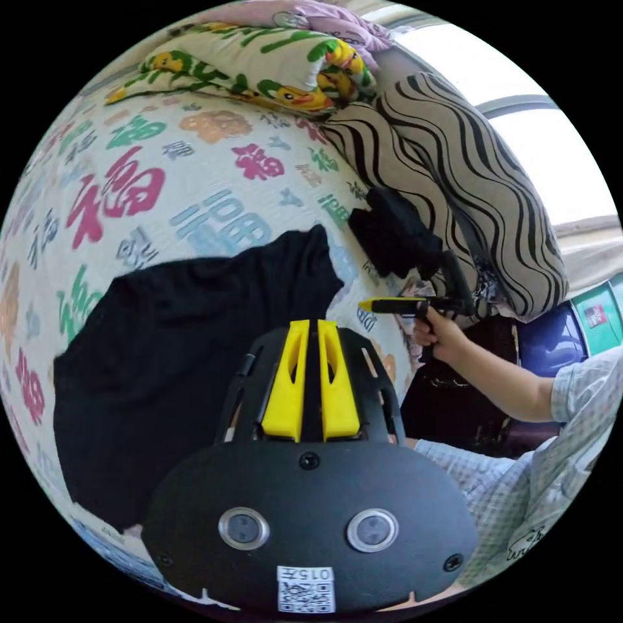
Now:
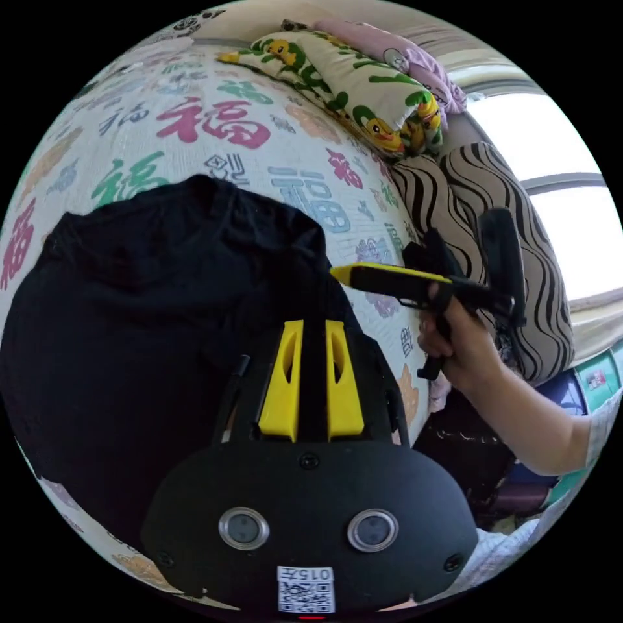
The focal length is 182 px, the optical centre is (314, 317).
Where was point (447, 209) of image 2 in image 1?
[394, 154]
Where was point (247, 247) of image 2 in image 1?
[177, 319]
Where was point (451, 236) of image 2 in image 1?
[405, 183]
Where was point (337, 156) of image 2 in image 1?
[247, 150]
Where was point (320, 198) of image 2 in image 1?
[231, 220]
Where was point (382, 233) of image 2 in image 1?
[316, 214]
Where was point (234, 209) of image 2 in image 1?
[153, 294]
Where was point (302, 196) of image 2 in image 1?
[210, 231]
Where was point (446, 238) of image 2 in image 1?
[400, 186]
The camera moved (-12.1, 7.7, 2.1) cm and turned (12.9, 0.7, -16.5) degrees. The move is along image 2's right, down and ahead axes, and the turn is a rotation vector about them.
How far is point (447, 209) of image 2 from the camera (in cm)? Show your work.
Same point in image 1: (394, 154)
Lens distortion: too large to triangulate
Estimated depth ≈ 52.7 cm
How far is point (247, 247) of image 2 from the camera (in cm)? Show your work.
Same point in image 1: (177, 319)
Lens distortion: too large to triangulate
Estimated depth ≈ 19.5 cm
